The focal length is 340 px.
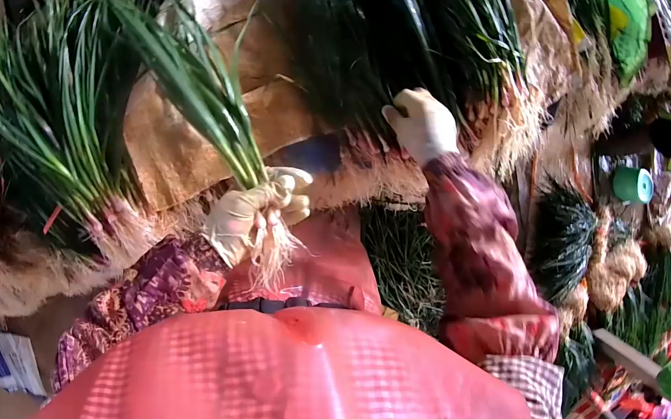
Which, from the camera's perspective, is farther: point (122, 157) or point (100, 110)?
point (122, 157)

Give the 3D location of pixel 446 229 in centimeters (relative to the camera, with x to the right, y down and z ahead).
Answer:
(12.9, 2.3, 37.2)

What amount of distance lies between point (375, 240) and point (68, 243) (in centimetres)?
94.0

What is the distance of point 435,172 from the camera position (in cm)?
39.7

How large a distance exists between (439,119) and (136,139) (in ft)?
1.425

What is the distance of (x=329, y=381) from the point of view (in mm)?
181

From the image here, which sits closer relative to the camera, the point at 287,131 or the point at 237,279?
the point at 237,279

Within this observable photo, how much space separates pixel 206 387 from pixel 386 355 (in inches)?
5.08

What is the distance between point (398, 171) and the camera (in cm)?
54.7

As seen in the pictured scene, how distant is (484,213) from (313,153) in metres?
0.304

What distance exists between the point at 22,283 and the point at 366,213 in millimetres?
1091

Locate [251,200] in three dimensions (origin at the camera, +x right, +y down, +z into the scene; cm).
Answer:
(-8.8, -0.9, 34.5)

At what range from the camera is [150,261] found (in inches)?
12.58

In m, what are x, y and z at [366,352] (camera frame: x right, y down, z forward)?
(0.025, 0.104, 0.228)

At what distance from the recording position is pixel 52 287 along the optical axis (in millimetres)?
671

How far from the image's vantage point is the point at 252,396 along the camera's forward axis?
178 mm

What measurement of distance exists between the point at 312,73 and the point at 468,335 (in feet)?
1.414

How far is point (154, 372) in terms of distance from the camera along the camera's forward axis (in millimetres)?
192

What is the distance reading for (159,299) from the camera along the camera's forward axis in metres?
0.303

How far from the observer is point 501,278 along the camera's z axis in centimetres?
32.0
